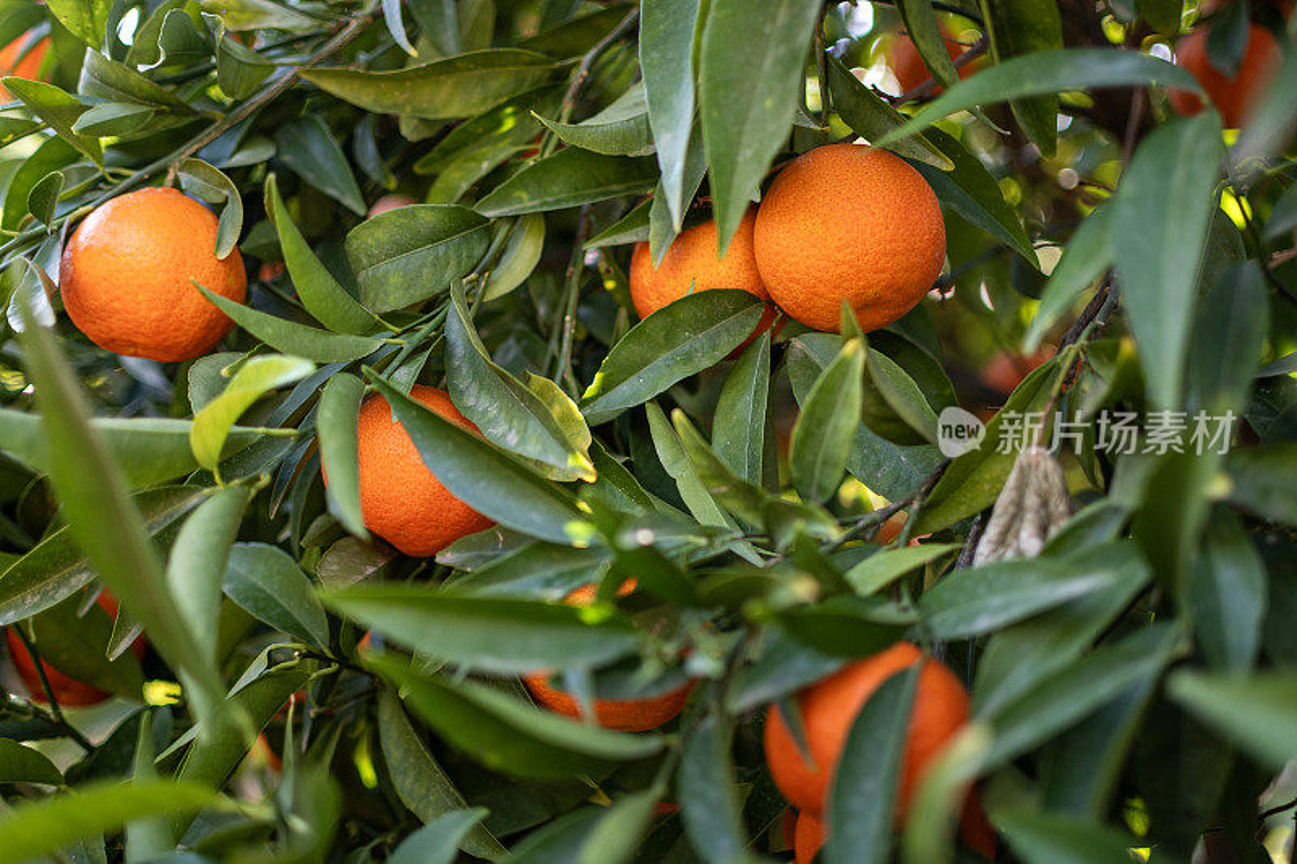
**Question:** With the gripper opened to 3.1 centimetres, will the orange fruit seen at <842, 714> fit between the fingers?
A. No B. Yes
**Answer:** A

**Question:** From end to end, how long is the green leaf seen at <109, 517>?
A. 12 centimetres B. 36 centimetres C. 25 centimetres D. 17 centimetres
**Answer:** A

